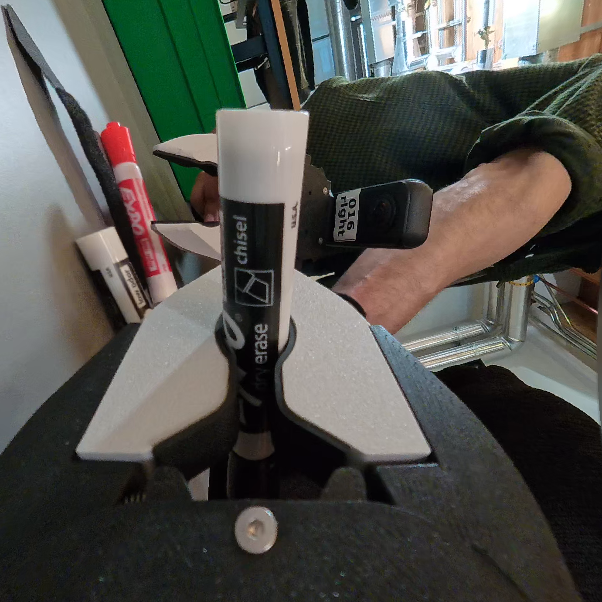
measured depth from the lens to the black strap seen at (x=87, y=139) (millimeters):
171
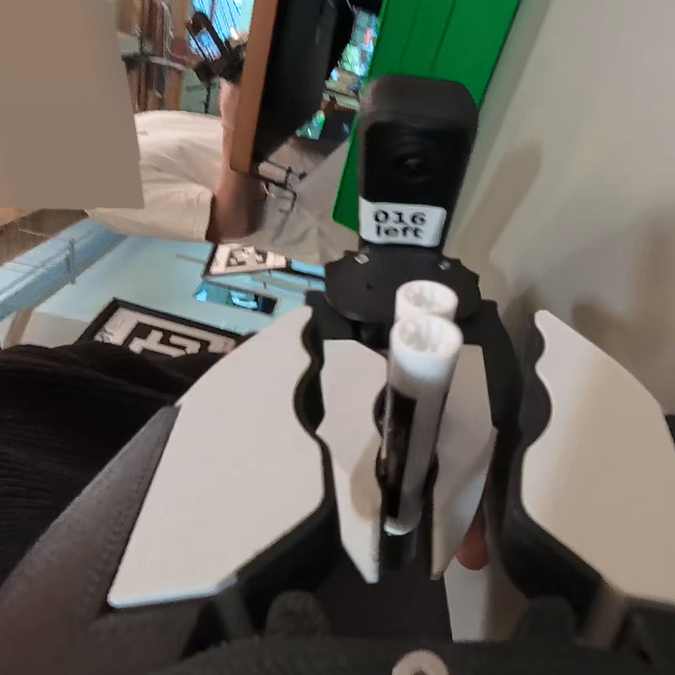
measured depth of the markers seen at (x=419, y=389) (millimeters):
125
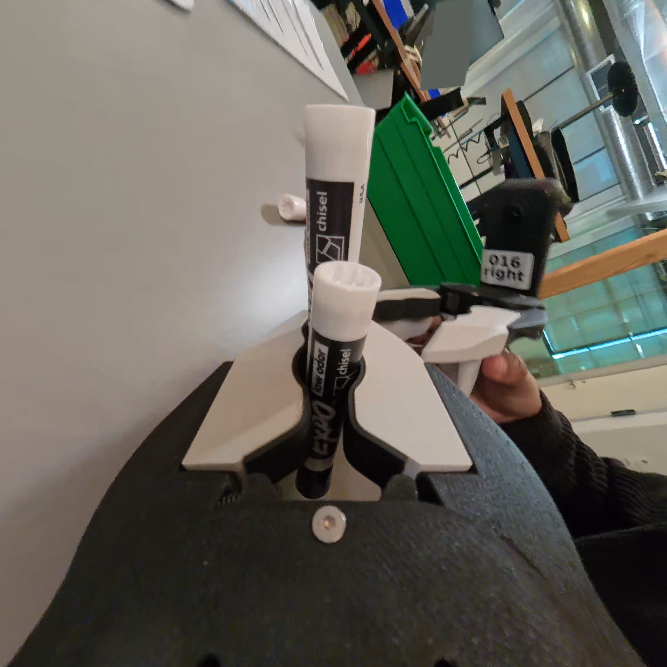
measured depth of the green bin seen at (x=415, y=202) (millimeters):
391
